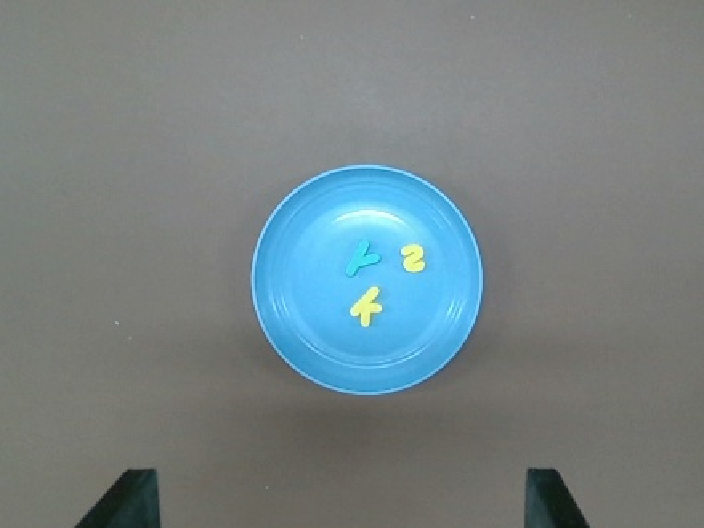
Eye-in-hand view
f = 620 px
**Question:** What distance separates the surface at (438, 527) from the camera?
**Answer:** Estimated at 57.2 cm.

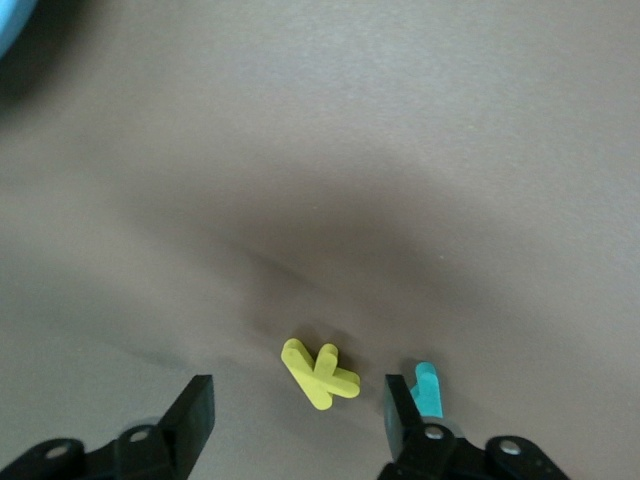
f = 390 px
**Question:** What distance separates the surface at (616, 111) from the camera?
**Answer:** Estimated at 13.4 cm.

